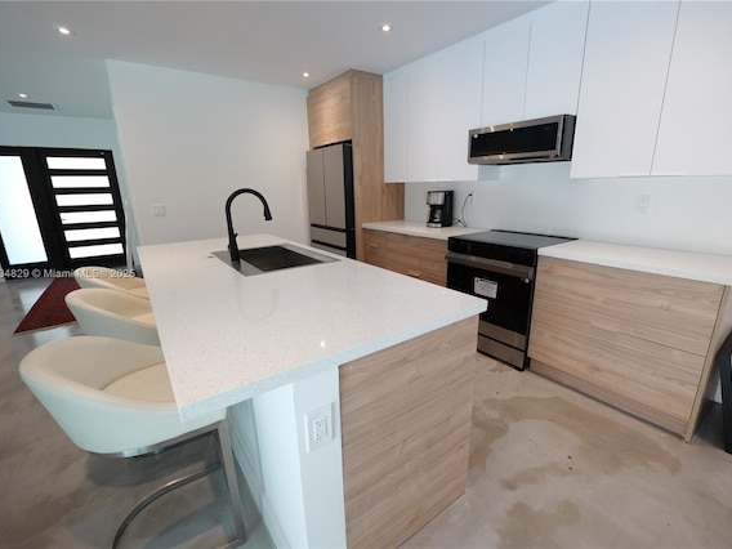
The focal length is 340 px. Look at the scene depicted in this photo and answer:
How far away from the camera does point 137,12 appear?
7.77 feet

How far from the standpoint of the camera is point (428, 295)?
1.32 meters

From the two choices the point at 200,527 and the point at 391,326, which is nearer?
the point at 391,326

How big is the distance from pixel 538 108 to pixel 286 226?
3.07 metres

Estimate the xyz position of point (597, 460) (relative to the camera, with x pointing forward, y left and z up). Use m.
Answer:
(1.63, -1.15, -0.92)

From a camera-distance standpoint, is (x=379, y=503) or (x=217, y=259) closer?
(x=379, y=503)

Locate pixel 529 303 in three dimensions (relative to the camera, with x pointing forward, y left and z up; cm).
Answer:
(229, -113, -20)

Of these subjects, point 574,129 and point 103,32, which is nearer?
point 574,129

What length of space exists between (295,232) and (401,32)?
8.44 ft

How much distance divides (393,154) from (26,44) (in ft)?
10.4

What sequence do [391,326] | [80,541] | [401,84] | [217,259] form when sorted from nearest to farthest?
[391,326] → [80,541] → [217,259] → [401,84]

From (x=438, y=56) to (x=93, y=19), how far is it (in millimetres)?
2599

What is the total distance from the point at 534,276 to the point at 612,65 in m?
1.32

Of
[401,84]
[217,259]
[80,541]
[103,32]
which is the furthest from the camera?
[401,84]

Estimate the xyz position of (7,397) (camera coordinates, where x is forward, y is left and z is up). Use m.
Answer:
(2.44, 2.42, -0.83)

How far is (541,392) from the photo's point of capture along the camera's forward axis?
2202 millimetres

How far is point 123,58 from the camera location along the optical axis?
322cm

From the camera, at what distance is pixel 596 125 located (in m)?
2.05

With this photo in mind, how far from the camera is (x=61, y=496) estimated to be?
5.31 ft

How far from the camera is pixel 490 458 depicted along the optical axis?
168 centimetres

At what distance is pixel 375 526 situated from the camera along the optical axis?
1.17 meters

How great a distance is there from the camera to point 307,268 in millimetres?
1846

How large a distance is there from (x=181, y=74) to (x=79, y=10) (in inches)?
47.1
